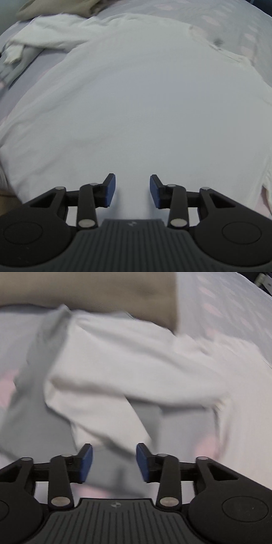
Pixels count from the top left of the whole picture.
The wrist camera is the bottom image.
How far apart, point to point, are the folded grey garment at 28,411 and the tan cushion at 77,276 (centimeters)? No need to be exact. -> 28
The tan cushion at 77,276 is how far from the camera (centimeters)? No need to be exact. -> 28
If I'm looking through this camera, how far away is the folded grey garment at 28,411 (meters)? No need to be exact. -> 0.21
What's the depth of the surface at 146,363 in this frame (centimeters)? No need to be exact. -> 29
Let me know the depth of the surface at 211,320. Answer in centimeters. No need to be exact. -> 46
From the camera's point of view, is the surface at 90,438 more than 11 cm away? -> Yes
